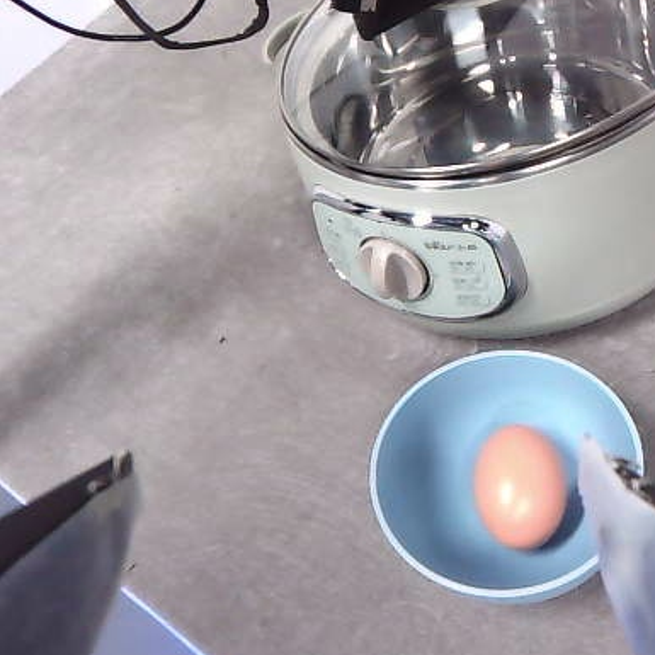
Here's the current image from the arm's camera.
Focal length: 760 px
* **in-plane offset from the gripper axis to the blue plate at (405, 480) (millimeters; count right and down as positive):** [20, 133]
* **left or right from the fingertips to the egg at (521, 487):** right
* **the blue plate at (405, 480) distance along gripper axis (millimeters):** 203
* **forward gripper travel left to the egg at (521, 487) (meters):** 0.184
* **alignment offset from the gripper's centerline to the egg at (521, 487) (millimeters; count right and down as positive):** [71, 124]
